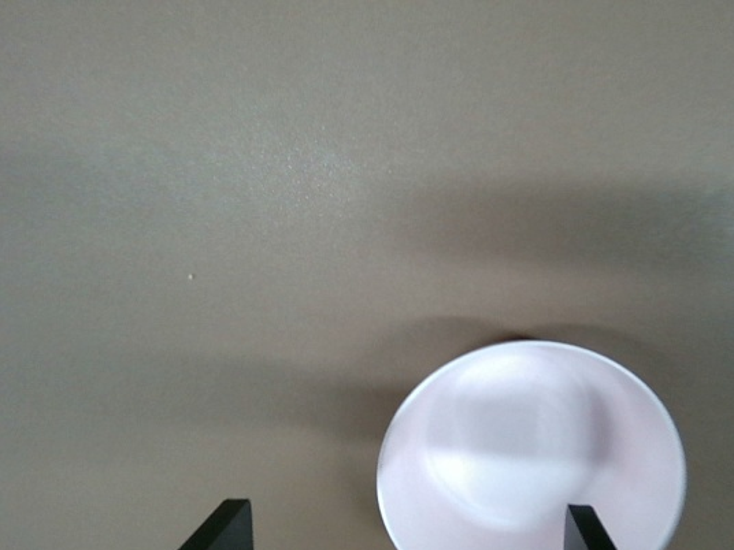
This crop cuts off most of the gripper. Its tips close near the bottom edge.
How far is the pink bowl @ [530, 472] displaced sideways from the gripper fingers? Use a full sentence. The lateral shift required before the jaws line up with the pink bowl @ [530, 472] is 52 mm to the right.
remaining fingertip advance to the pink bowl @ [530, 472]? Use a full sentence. In the gripper's forward direction, the gap from the tips to the pink bowl @ [530, 472] measures 85 mm.
